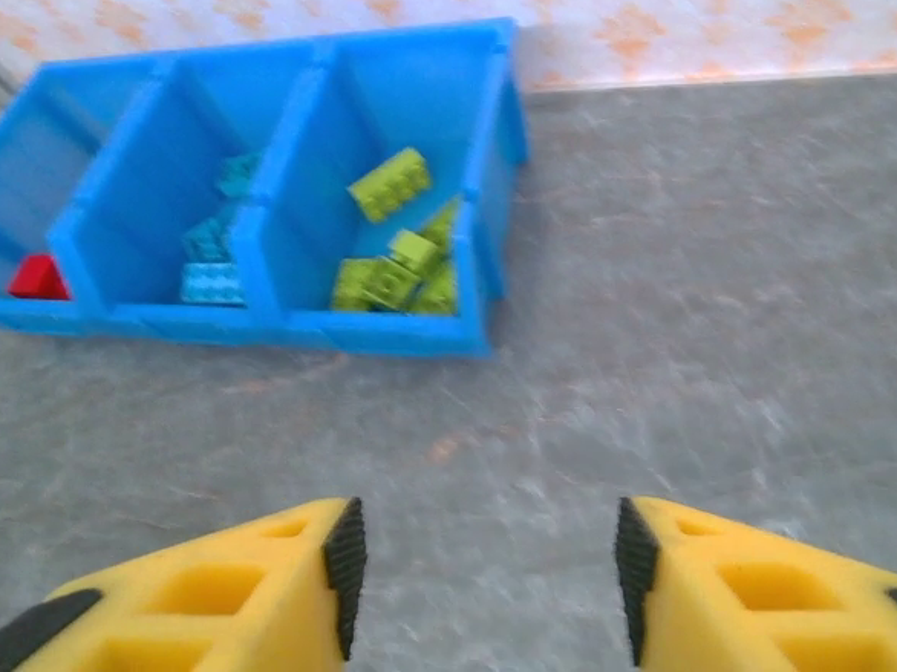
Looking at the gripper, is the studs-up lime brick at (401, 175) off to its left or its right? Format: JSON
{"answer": "left"}
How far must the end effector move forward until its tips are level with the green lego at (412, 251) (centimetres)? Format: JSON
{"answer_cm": 35.0}
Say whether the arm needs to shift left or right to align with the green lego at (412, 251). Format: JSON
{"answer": "left"}
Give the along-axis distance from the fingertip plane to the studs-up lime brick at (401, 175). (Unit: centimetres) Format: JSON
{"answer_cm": 42.3}
